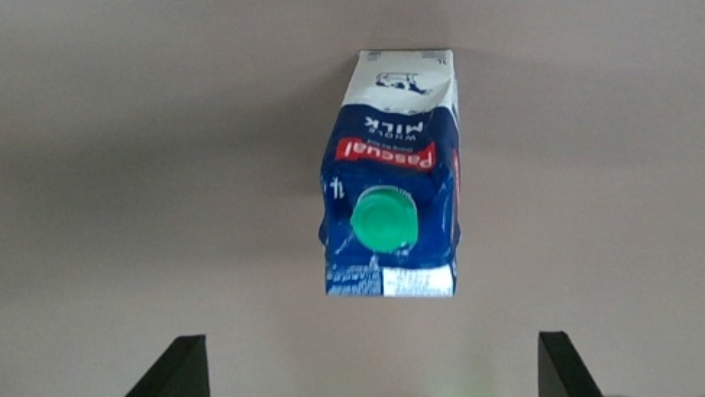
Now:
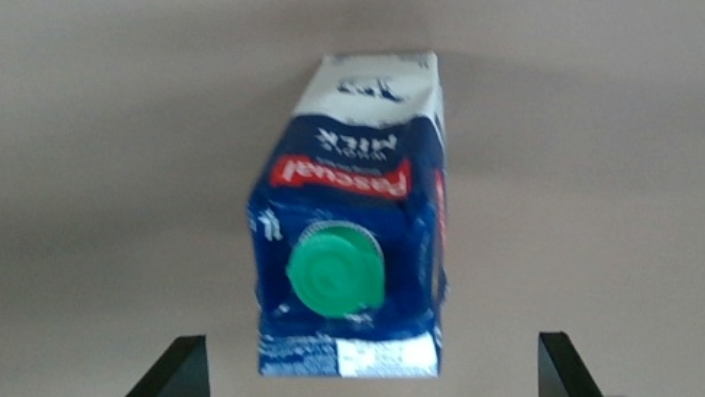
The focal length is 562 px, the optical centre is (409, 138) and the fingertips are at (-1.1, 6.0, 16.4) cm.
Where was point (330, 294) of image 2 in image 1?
[380, 236]
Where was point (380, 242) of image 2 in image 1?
[414, 201]
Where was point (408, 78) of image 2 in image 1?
[431, 74]
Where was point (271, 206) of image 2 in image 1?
[336, 174]
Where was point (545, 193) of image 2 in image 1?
[541, 165]
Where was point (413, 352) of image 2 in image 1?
[436, 279]
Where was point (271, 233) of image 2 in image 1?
[337, 194]
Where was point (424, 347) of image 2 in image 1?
[444, 275]
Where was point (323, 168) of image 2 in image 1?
[371, 147]
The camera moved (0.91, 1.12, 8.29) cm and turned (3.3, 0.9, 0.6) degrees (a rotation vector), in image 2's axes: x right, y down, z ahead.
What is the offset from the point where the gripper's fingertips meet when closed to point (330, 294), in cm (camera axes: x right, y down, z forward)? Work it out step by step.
In image 1: (380, 236)
Lens distortion: small
With the camera's turn undone = (380, 236) rotated by (-3.3, -0.9, -0.6) degrees = (372, 270)
Shift in x = 372 - 330 = 42 px
Pixels from centre = 372 - 409 = -37 px
Depth = (focal length * move right - pixels from centre * move ahead) / shift = (562 * 0.91 - (-37) * 8.29) / 42 = (511.42 - (-306.73)) / 42 = 818.15 / 42 = 19.5 cm
Right of the camera = (x - centre x) * depth / focal length = (330 - 409) * 19.5 / 562 = -2.7 cm
Down from the camera = (y - centre y) * depth / focal length = (294 - 138) * 19.5 / 562 = 5.4 cm
From the fingertips = (right, down, depth) - fingertips = (-2.7, 5.4, 19.5) - (-1.1, 6.0, 16.4) = (-1.6, -0.6, 3.1) cm
Is that point where the fingertips would close? no
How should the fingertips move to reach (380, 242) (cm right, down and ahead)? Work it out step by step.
In image 1: (414, 201)
Lens distortion: small
With the camera's turn undone = (414, 201) rotated by (-3.3, -0.9, -0.6) degrees = (406, 234)
Shift in x = 406 - 380 = 26 px
Pixels from centre = 406 - 409 = -3 px
Depth = (focal length * move right - pixels from centre * move ahead) / shift = (562 * 0.91 - (-3) * 8.29) / 26 = (511.42 - (-24.87)) / 26 = 536.29 / 26 = 20.6 cm
Right of the camera = (x - centre x) * depth / focal length = (380 - 409) * 20.6 / 562 = -1.1 cm
Down from the camera = (y - centre y) * depth / focal length = (242 - 138) * 20.6 / 562 = 3.8 cm
From the fingertips = (right, down, depth) - fingertips = (-1.1, 3.8, 20.6) - (-1.1, 6.0, 16.4) = (0.0, -2.2, 4.2) cm
Is that point where the fingertips would close? no
